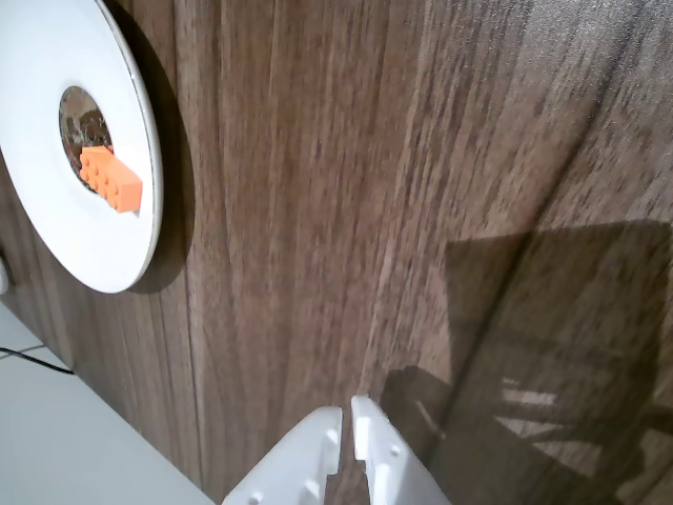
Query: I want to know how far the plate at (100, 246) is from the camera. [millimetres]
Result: I'd say 228 mm.
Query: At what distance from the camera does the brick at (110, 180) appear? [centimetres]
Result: Somewhere near 18.2 cm.
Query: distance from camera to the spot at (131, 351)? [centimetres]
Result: That's 28.8 cm.
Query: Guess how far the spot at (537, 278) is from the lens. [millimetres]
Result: Somewhere near 103 mm.
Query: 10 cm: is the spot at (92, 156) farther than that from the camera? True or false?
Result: true
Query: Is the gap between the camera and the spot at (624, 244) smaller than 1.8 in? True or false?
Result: false
